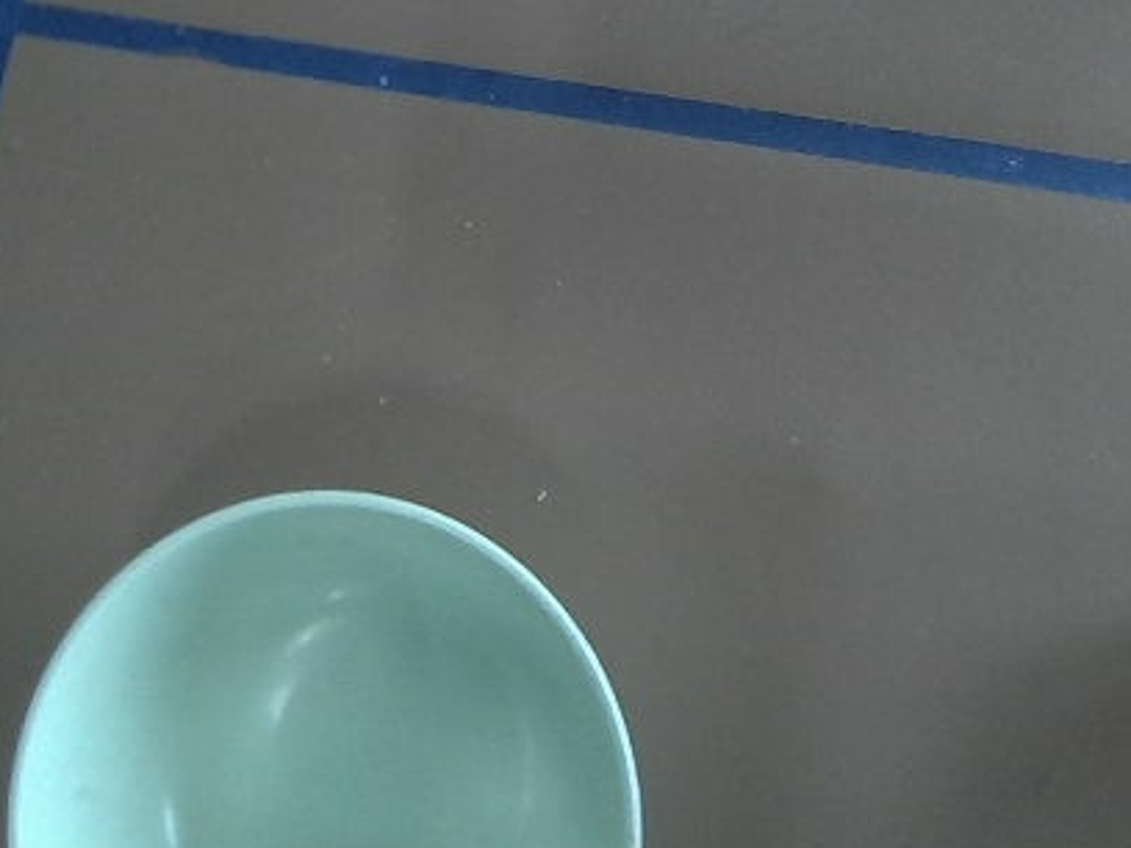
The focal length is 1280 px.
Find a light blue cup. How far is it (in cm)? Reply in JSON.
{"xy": [320, 699], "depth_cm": 32.2}
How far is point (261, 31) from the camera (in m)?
0.36
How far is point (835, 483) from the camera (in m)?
0.33
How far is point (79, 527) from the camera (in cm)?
34.0
